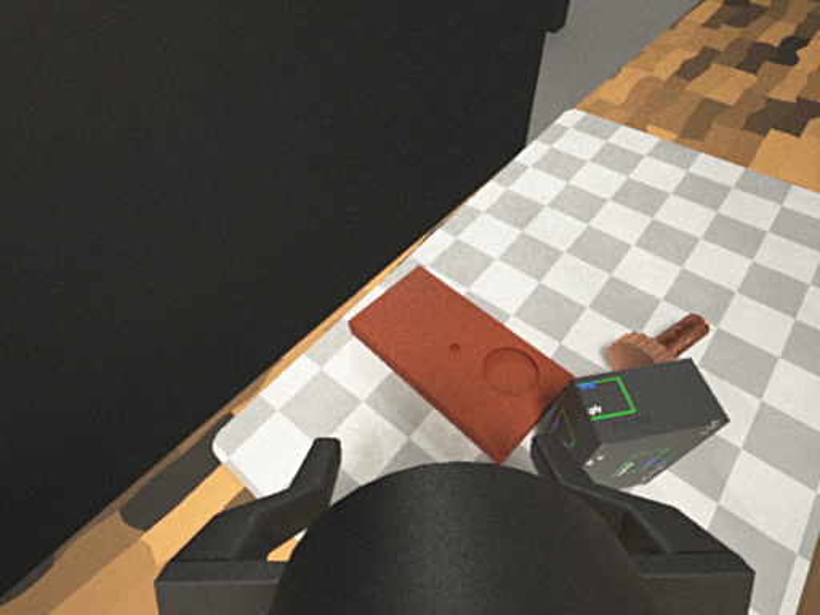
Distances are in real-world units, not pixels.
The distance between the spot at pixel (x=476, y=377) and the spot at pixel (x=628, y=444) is 10.2 centimeters.
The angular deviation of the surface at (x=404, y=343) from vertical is 90 degrees.
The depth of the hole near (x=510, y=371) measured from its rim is 0.4 centimeters.
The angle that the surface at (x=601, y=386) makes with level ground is 0 degrees.
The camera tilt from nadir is 36 degrees.
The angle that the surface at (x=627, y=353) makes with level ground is 89 degrees.
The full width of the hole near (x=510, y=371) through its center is 3.3 centimeters.
